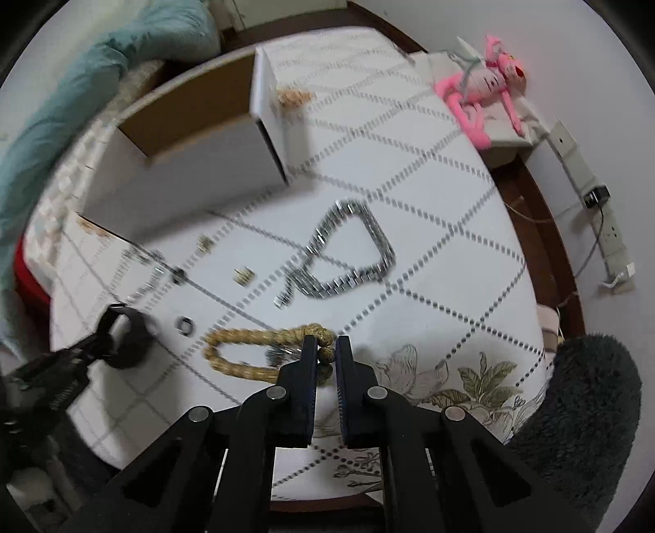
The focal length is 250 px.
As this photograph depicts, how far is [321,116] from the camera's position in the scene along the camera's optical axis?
20.3cm

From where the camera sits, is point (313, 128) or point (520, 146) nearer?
point (313, 128)

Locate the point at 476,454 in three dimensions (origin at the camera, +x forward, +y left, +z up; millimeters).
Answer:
(46, -41, -47)

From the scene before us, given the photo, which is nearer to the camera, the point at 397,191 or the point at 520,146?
the point at 397,191

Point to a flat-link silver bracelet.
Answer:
(352, 254)

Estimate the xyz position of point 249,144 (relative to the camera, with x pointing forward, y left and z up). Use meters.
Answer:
(0.134, 0.047, 0.082)

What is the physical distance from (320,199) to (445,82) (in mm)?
672

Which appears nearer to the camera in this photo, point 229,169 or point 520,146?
point 229,169

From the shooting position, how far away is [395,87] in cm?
20.3

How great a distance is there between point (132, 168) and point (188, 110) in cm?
9.0

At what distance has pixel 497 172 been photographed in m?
0.624

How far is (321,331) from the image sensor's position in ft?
0.493

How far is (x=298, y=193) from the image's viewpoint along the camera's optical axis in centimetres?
18.3

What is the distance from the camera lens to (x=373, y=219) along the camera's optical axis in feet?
0.554

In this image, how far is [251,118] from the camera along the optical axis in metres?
0.117

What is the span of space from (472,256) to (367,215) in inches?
3.16

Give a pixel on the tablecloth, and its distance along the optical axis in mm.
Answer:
(441, 254), 158 mm

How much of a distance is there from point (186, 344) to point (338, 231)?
141 mm

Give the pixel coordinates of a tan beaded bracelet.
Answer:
(254,352)

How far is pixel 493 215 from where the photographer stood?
15.8cm
